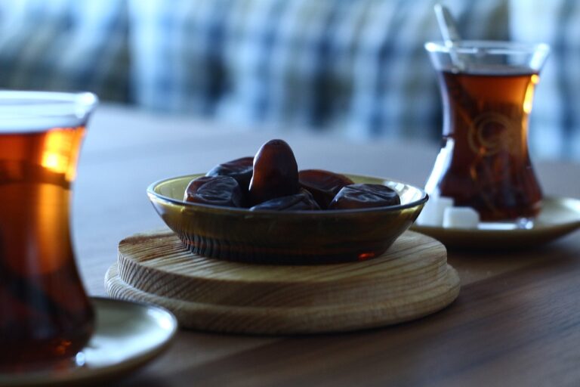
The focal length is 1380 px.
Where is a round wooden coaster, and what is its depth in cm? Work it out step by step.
Position in the image: (283, 286)
Opposite edges: (105, 283), (458, 289)
Span in the image = √((458 - 105)² + (289 - 283)²) = 353 px
True span ≈ 15.0 cm
Depth = focal length · true span / span in the image = 1380 · 15.0 / 353 = 58.6 cm
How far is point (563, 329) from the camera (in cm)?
58.8
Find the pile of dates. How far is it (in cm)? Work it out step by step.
Position in the image: (283, 185)
Opposite edges: (191, 181), (398, 196)
Span in the image = √((398 - 191)² + (196 - 181)²) = 208 px
True span ≈ 9.2 cm
Depth = focal length · true span / span in the image = 1380 · 9.2 / 208 = 61.0 cm
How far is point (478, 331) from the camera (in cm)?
58.3
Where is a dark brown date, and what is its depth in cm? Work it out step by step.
Position in the image: (364, 197)
Opposite edges: (332, 199), (398, 195)
Span in the image = √((398 - 332)² + (199 - 195)²) = 66 px
True span ≈ 2.9 cm
Depth = focal length · true span / span in the image = 1380 · 2.9 / 66 = 60.6 cm
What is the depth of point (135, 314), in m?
0.541
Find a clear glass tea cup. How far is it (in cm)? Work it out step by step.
Position in the image: (487, 127)
Opposite edges: (484, 41), (490, 221)
Span in the image = √((490 - 484)² + (221 - 41)²) = 180 px
True span ≈ 9.6 cm
Depth = focal length · true span / span in the image = 1380 · 9.6 / 180 = 73.6 cm
